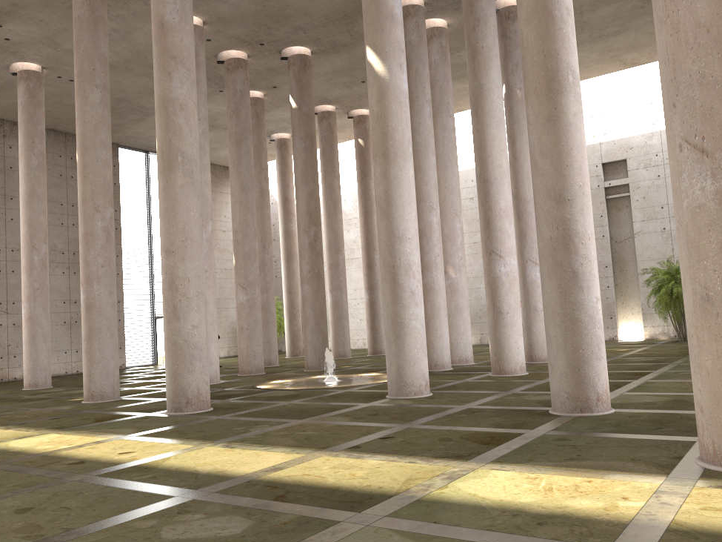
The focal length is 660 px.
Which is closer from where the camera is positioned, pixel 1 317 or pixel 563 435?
pixel 563 435

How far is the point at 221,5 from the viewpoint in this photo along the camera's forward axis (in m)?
18.3

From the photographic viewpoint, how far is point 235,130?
2121 centimetres

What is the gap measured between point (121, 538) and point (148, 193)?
29336mm

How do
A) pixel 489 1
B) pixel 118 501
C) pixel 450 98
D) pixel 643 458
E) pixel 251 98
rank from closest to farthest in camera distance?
pixel 118 501
pixel 643 458
pixel 489 1
pixel 450 98
pixel 251 98

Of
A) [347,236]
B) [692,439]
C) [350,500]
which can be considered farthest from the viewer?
[347,236]

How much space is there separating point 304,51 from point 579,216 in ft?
49.1

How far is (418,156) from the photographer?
59.8 feet

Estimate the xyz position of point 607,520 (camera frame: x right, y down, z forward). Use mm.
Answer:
(1694, 1714, 4537)

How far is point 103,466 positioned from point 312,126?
15577 millimetres

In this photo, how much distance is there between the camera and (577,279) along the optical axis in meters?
9.11

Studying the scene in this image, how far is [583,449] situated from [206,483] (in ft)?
12.6

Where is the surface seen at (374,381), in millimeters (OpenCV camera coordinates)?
(323, 2672, 15930)

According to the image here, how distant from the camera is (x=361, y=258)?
34.2m

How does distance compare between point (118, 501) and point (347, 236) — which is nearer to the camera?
point (118, 501)

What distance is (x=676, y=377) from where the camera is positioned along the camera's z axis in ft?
41.7

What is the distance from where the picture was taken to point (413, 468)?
648 cm

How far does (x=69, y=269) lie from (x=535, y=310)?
20012mm

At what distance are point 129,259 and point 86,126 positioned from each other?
1643cm

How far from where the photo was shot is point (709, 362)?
18.9ft

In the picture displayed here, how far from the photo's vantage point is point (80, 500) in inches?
237

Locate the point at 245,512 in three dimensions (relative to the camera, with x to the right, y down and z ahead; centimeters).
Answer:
(-93, 194, 529)

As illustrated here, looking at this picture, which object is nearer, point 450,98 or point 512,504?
point 512,504
